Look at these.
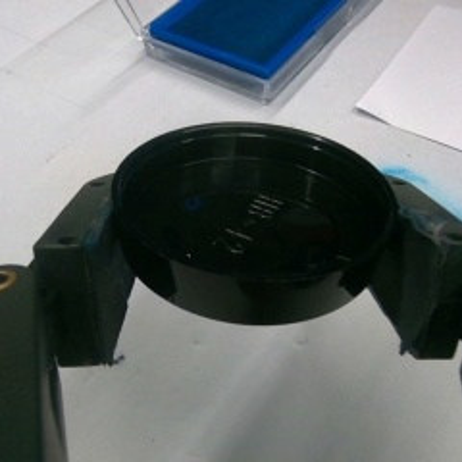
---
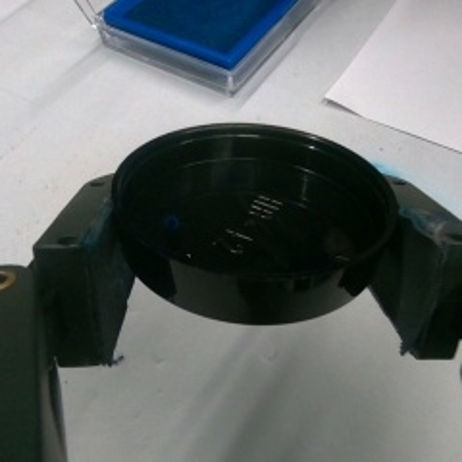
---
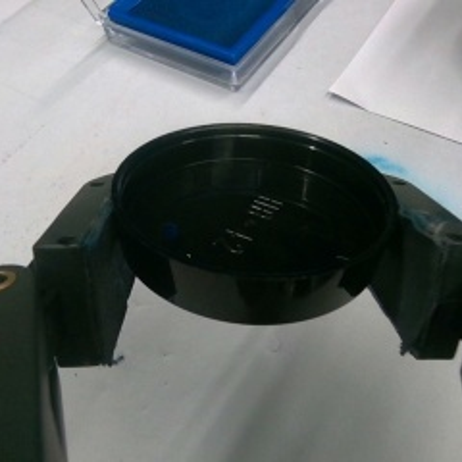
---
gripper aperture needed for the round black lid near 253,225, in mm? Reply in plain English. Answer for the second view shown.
To fit around the round black lid near 253,225, the fingers should spread 59 mm.
